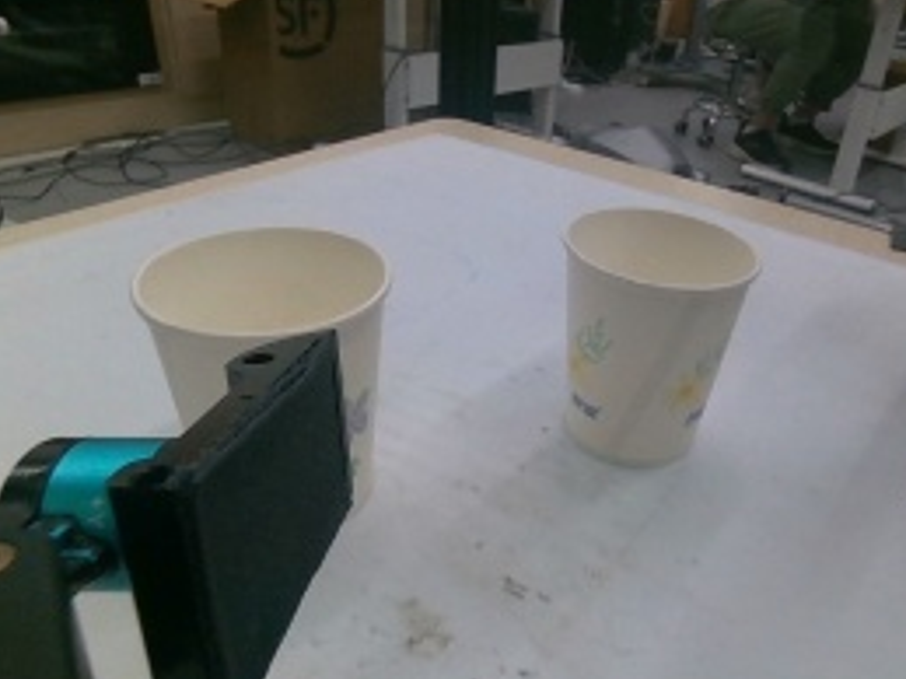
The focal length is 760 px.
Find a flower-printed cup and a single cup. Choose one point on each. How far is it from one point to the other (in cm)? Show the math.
Flower-printed cup: at (659, 330), depth ~ 25.3 cm
Single cup: at (260, 288), depth ~ 25.0 cm
Offset in the image plane ~ 13.3 cm
Depth offset = 25.3 - 25.0 = 0.3 cm
Distance = sqrt(offset in the image plane**2 + depth offset**2) = sqrt(13.3**2 + 0.3**2) = 13.3 cm
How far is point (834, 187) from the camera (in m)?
2.673
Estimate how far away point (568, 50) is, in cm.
377.2
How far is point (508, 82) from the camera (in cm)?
255.7
